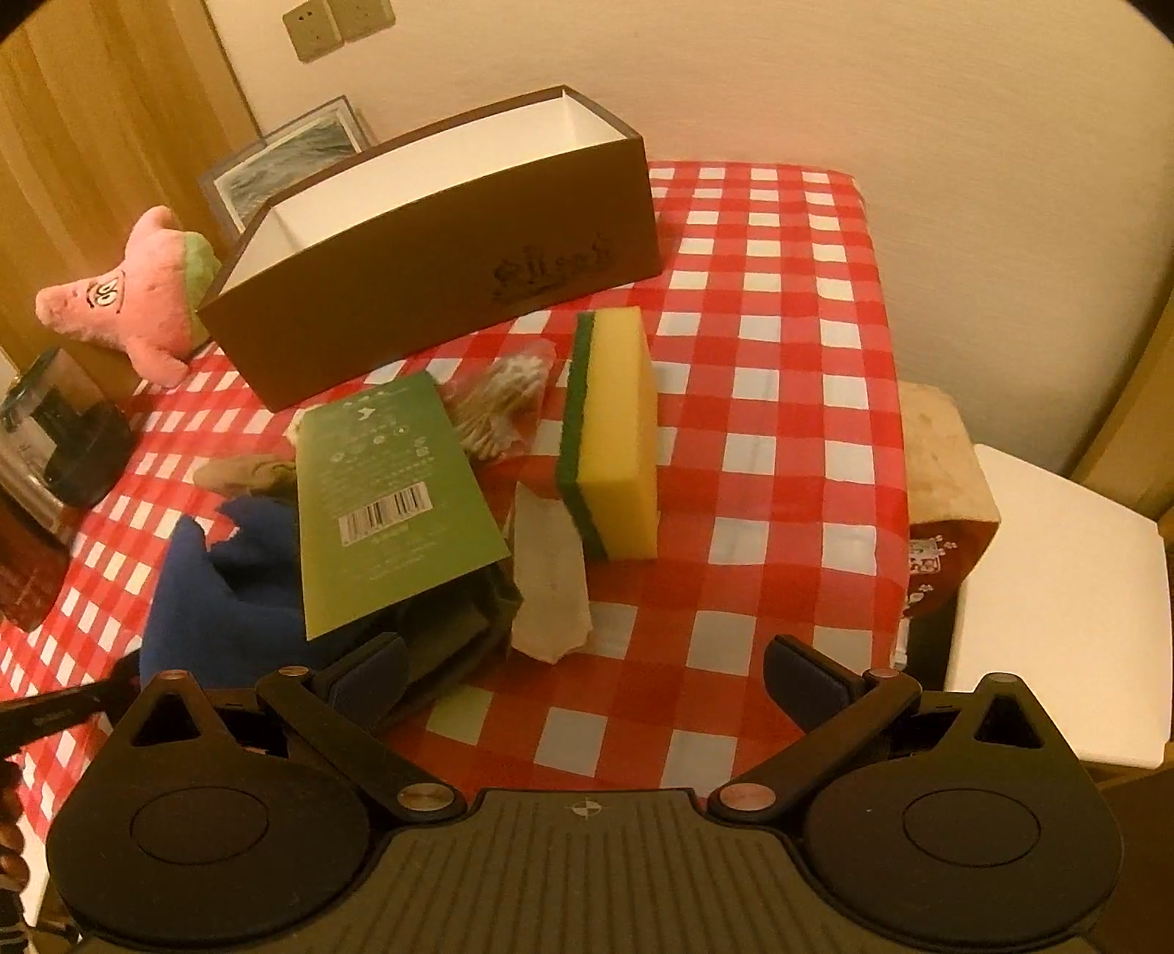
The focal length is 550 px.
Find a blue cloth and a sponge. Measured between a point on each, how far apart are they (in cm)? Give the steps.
Blue cloth: at (226, 617), depth ≈ 21.0 cm
Sponge: at (605, 472), depth ≈ 21.2 cm
Gap in the image plane ≈ 18.5 cm
Depth gap = 21.2 - 21.0 = 0.2 cm
Distance = sqrt(gap in the image plane^2 + depth gap^2) = sqrt(18.5^2 + 0.2^2) = 18.5 cm
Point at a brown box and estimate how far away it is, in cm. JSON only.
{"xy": [495, 213], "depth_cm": 32.4}
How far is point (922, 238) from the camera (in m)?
0.490
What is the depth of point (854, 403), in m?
0.288
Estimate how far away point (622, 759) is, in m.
0.210
